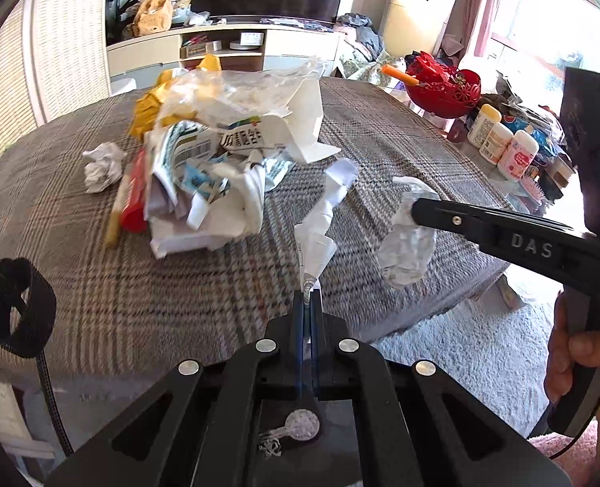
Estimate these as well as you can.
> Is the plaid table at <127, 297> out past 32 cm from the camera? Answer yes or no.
no
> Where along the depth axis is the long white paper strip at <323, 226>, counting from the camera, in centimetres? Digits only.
12.8
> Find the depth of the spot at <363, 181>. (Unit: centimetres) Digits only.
24.4
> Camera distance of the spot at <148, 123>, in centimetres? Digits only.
19.0
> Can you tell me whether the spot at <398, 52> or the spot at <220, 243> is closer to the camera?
spot at <220, 243>
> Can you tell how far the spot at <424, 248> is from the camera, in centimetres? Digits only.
15.2
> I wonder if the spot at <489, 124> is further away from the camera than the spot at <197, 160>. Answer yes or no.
yes
